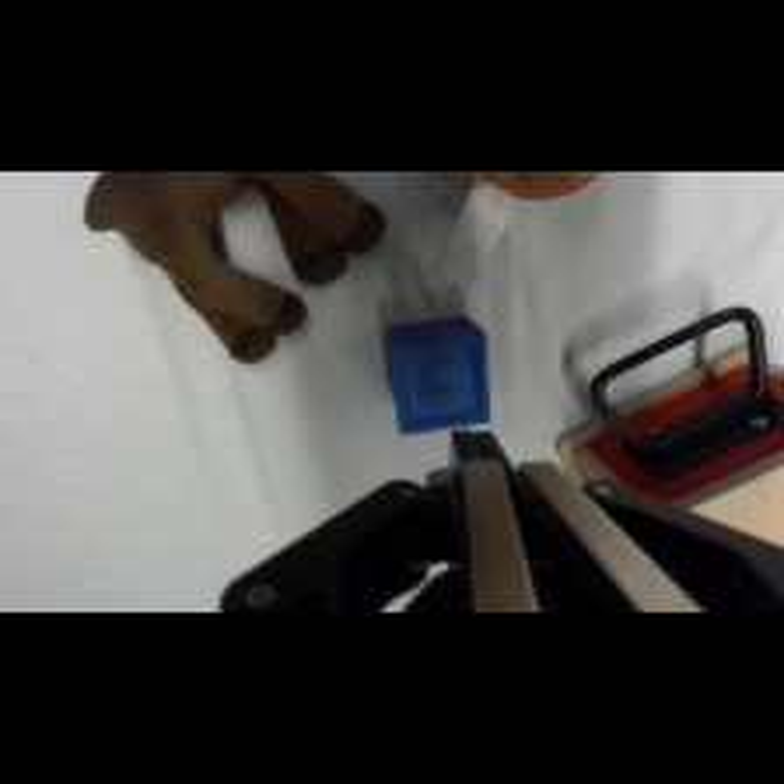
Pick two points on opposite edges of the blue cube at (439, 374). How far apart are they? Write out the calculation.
True size ≈ 5.5 cm
Edges: (391, 381), (485, 368)
Size in pixels = sqrt((485 - 391)^2 + (381 - 368)^2) = 95 px
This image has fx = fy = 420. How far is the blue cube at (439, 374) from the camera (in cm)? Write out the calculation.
Distance = focal length * true size / size in pixels = 420 * 5.5 / 95 = 24.3 cm
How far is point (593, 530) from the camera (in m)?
0.09
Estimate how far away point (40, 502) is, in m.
0.31
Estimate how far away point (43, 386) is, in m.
0.28
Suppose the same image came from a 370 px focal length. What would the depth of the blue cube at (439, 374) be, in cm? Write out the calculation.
Distance = focal length * true size / size in pixels = 370 * 5.5 / 95 = 21.4 cm
